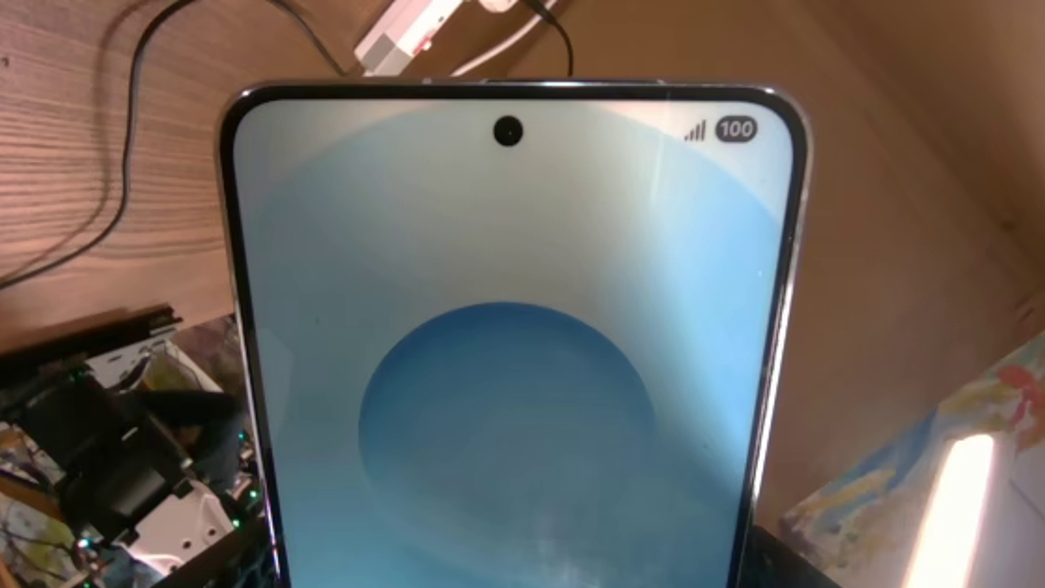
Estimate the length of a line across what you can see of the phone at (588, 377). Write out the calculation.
Real size ≈ 7.2 cm
Endpoints: (249, 377), (775, 377)
Size in the image = 775 - 249 = 526 px
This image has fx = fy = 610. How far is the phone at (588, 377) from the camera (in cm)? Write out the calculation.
Distance = focal length * real size / size in the image = 610 * 7.2 / 526 = 8.3 cm
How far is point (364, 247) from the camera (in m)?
0.078
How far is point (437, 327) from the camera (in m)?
0.082
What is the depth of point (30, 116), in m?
0.296
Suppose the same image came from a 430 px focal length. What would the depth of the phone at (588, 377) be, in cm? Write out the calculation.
Distance = focal length * real size / size in the image = 430 * 7.2 / 526 = 5.9 cm
